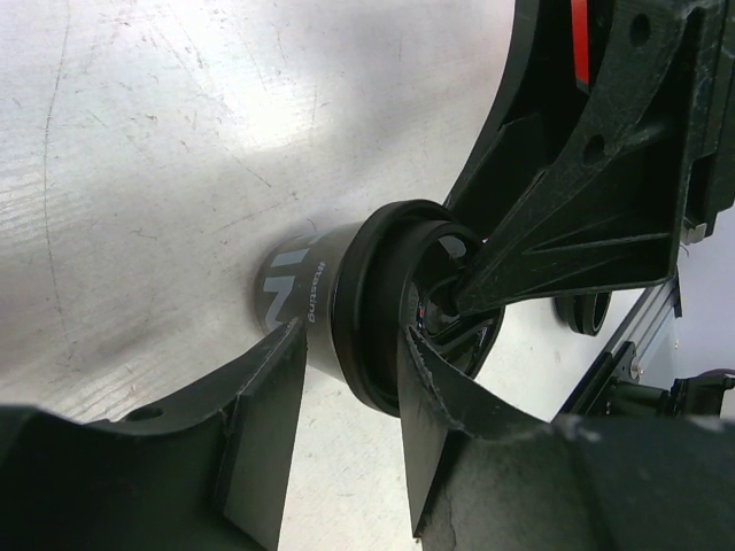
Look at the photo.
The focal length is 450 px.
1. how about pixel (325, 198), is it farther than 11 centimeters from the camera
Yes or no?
Yes.
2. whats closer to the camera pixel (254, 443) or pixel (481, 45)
pixel (254, 443)
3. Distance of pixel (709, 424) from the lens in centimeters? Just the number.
3.2
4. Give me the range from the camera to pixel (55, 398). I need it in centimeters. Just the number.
18.2
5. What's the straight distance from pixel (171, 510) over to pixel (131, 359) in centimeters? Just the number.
16.4
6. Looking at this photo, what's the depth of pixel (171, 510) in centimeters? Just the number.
5.7
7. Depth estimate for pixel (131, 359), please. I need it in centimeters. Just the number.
20.0
